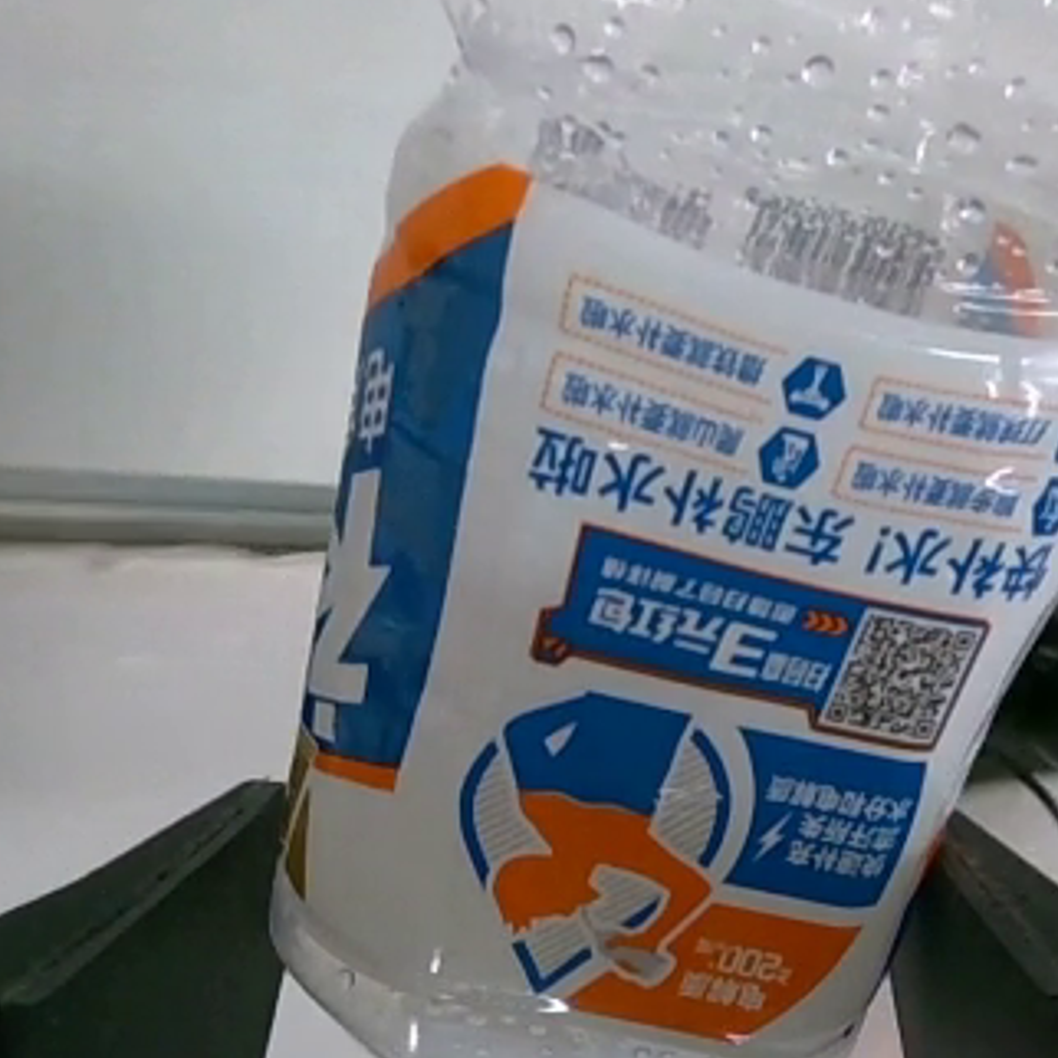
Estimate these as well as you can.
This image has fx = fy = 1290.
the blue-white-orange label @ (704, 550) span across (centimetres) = 5.6
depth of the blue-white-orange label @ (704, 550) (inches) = 3.9
